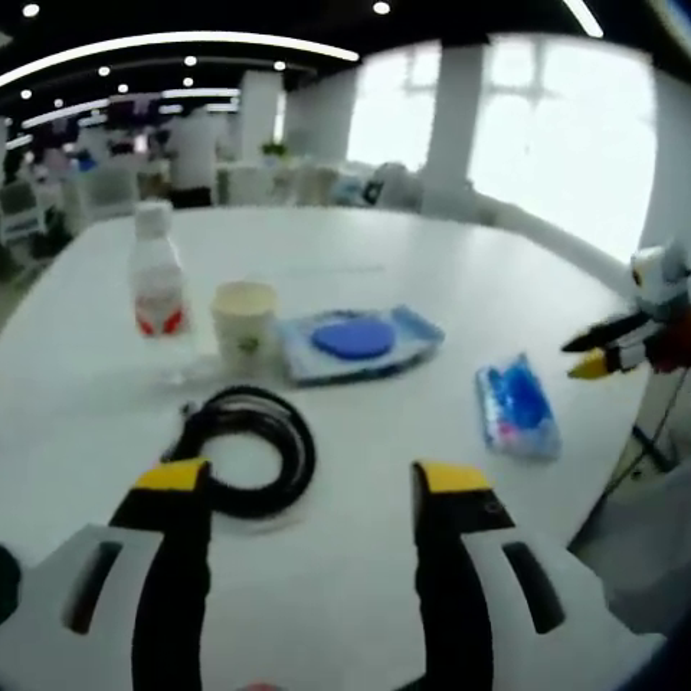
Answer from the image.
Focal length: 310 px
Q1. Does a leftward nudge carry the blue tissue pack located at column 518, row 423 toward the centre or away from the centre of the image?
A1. toward the centre

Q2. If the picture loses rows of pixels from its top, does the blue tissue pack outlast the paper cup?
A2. yes

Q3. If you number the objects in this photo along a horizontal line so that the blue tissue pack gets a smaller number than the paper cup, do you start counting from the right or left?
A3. right

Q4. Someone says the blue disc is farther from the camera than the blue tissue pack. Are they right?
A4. yes

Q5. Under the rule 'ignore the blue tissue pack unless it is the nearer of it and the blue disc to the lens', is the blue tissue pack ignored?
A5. no

